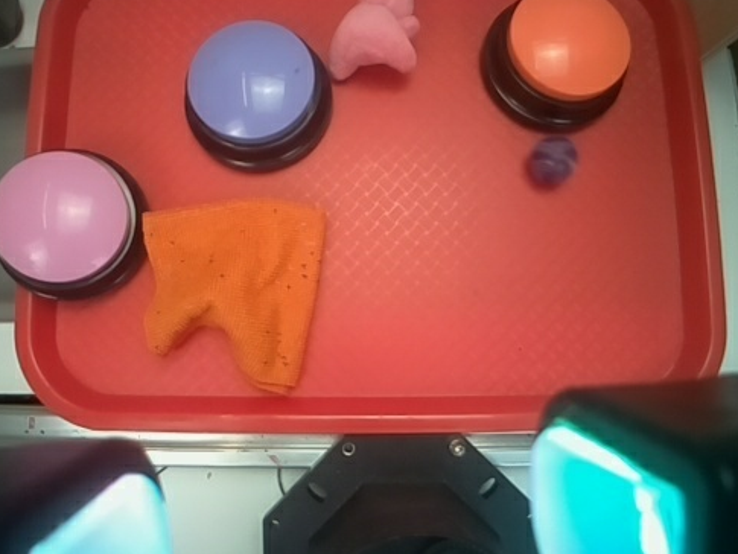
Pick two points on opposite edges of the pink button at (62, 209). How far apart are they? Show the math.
Real span ≈ 7.1 cm
Opposite edges: (62, 151), (62, 282)
Span in pixels = 282 − 151 = 131 px
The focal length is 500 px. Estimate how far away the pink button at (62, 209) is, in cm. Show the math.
Distance from the camera = focal length × real span / span in pixels = 500 × 7.1 / 131 = 27.1 cm
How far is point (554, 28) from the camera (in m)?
0.275
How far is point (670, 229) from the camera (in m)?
0.301
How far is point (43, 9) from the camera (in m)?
0.298
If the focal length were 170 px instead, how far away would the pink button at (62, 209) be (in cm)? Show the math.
Distance from the camera = focal length × real span / span in pixels = 170 × 7.1 / 131 = 9.2 cm
